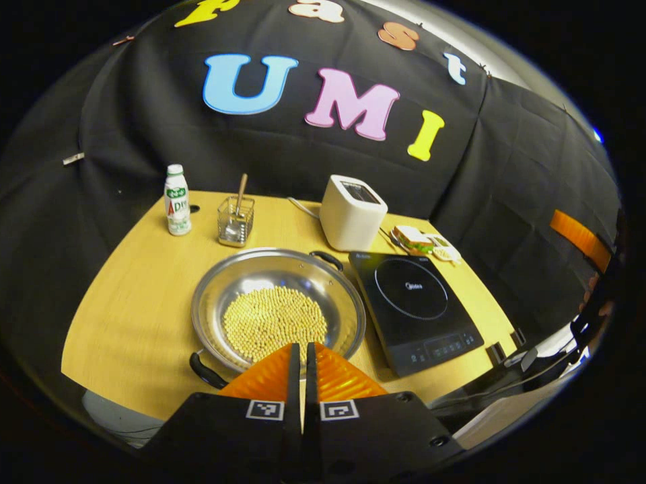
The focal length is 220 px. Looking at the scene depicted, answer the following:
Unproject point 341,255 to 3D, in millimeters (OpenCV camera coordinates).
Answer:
(50, 42, 583)

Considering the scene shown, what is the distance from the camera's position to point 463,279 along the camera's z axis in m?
0.607

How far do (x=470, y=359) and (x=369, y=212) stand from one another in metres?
0.482

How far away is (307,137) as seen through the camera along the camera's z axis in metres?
0.758

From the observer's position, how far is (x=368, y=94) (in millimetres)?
679

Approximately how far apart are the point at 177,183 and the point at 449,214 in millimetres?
1372

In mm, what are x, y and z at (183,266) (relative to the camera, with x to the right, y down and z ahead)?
(-299, 59, 397)

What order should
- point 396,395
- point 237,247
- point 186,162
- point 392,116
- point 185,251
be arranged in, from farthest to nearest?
point 392,116
point 186,162
point 237,247
point 185,251
point 396,395

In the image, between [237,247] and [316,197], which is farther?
[316,197]

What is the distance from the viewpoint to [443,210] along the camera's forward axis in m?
1.195

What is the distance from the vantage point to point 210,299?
1.003 ft

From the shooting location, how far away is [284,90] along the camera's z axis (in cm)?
60.3

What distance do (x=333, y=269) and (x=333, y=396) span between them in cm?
31.9

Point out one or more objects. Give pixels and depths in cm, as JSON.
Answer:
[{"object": "induction cooktop", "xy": [415, 299], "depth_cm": 40.2}, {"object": "pot", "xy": [277, 310], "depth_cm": 35.6}]

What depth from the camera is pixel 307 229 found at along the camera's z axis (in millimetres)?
663

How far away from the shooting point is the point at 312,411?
2.41 inches

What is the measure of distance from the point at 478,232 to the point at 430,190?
0.453 m
